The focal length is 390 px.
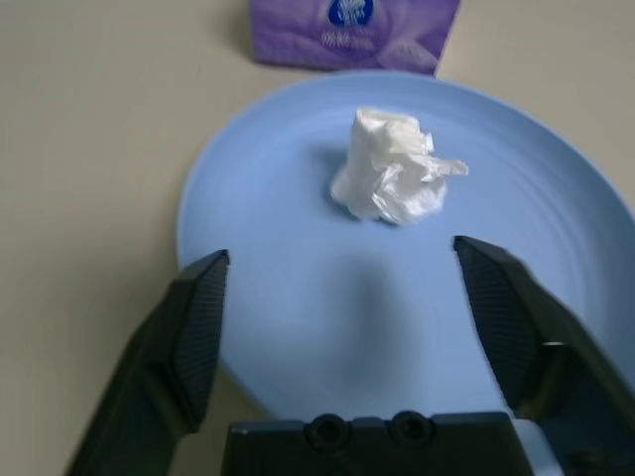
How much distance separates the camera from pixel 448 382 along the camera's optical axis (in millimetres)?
162

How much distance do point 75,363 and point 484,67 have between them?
1.028 ft

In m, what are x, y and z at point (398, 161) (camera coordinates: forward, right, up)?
(0.173, 0.038, 0.034)

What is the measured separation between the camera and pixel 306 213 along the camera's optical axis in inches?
8.04

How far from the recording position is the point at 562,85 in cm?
28.7

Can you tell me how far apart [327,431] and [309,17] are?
23.9 cm

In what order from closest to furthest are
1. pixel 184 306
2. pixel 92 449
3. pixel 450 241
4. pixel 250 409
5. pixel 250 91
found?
pixel 92 449 → pixel 184 306 → pixel 250 409 → pixel 450 241 → pixel 250 91

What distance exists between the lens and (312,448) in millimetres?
61

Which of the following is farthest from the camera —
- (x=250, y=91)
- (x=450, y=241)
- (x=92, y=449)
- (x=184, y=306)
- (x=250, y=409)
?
(x=250, y=91)

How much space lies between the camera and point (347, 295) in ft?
0.599

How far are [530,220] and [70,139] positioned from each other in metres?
0.261

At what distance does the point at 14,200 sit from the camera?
19.6cm

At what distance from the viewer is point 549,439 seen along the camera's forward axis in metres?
0.080

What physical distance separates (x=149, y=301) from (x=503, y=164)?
203mm

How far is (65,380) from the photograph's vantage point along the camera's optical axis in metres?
0.154

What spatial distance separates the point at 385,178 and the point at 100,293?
0.456 feet

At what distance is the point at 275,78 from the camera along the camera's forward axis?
27.7cm

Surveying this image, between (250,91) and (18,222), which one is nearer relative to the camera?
(18,222)

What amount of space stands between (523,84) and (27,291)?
0.330 metres

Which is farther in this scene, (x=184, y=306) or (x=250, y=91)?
(x=250, y=91)

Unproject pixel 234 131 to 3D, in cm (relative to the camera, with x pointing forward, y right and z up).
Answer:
(19.8, -4.0, 5.4)

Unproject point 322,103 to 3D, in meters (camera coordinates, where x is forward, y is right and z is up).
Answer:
(0.227, 0.006, 0.078)

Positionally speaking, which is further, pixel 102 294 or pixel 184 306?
pixel 102 294
